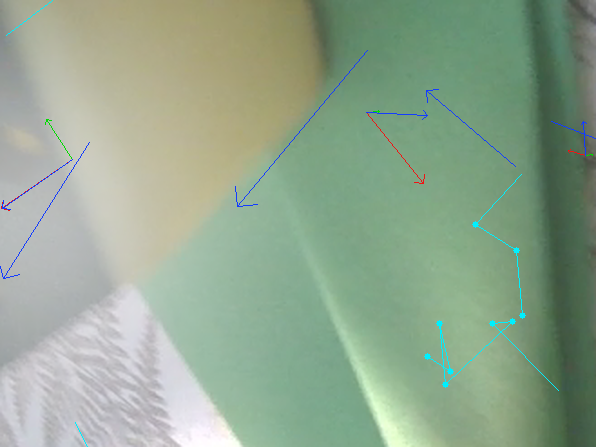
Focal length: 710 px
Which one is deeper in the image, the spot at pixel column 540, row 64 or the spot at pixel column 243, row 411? The spot at pixel column 243, row 411
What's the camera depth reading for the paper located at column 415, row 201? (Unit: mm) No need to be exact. About 91 mm
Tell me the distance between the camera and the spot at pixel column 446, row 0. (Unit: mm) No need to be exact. About 80 mm
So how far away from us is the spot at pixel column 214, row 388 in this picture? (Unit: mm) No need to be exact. About 141 mm
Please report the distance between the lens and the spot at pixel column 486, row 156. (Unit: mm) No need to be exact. About 81 mm
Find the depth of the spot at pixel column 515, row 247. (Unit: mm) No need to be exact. About 81 mm
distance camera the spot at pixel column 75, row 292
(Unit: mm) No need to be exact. About 79 mm
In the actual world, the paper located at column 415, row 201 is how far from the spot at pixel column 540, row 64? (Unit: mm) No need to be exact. About 24 mm
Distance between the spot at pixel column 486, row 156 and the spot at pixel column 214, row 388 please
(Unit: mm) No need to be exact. About 82 mm
